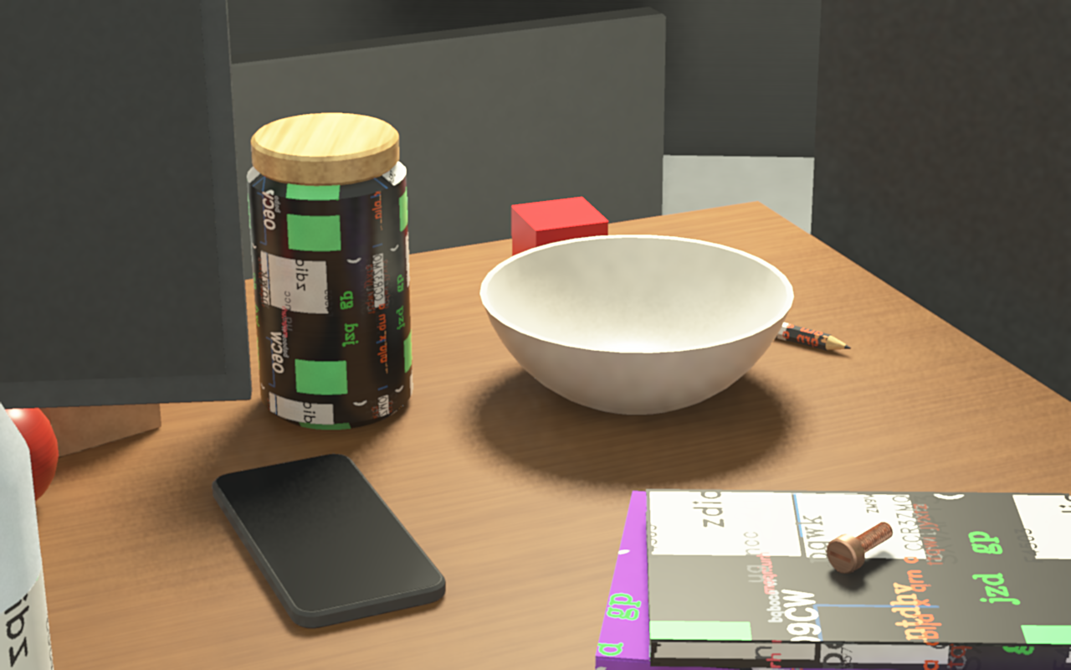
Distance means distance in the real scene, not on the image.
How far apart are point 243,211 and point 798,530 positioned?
238.6cm

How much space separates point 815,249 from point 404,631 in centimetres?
49.5

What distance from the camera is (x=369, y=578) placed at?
916 mm

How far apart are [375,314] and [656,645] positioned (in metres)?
0.29

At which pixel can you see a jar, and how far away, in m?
[330,270], 1.030 m

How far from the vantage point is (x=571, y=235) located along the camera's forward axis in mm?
1214

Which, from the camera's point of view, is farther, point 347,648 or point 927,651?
point 347,648

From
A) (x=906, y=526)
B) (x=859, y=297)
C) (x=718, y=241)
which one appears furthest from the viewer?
(x=718, y=241)

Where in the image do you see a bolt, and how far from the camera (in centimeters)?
(855, 548), 86.3 centimeters

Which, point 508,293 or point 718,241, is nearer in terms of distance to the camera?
point 508,293

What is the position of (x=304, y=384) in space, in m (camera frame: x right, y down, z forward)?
(-0.114, 0.025, 1.056)

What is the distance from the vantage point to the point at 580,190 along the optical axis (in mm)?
3425

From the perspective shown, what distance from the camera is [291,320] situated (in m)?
1.04

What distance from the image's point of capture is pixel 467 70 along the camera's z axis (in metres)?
3.27

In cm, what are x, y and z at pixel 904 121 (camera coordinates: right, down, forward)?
(22.2, -12.8, 128.7)

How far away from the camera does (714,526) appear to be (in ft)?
2.98

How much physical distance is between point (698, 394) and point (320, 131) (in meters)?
0.23

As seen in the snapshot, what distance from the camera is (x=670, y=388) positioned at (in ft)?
3.42

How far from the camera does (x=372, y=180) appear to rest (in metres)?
1.03
